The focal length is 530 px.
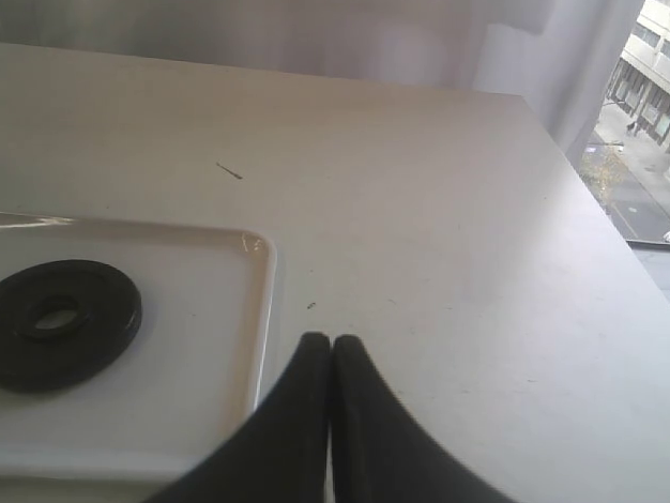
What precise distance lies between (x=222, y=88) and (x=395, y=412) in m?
0.624

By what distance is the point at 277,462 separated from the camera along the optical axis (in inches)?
2.72

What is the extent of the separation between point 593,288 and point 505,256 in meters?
0.067

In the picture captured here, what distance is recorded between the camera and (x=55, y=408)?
0.959 ft

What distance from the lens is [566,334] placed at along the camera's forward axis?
1.216 feet

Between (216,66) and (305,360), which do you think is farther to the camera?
(216,66)

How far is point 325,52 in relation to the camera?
70.2 cm

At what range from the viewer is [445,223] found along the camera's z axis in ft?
1.516

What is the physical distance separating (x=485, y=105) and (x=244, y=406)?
1.690ft

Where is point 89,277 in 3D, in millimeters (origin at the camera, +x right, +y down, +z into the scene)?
(-156, 17, 338)

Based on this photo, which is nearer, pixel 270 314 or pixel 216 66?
pixel 270 314

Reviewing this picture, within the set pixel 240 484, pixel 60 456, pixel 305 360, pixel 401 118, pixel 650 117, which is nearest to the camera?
pixel 240 484

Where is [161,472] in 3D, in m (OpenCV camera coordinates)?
(-0.087, 0.110, 0.270)

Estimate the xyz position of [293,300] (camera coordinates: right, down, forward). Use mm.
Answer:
(-29, 34, 372)

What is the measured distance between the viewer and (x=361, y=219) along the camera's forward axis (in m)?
0.455

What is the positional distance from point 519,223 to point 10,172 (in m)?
0.452

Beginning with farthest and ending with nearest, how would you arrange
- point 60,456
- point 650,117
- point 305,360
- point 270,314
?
point 650,117 → point 270,314 → point 60,456 → point 305,360

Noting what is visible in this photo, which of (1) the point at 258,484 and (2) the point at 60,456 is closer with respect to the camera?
(1) the point at 258,484

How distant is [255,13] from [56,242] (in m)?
0.417

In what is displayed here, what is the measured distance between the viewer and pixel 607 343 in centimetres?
36.8

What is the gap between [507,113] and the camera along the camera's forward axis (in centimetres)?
65.1

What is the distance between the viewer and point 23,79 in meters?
0.616

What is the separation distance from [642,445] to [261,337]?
23.0 cm
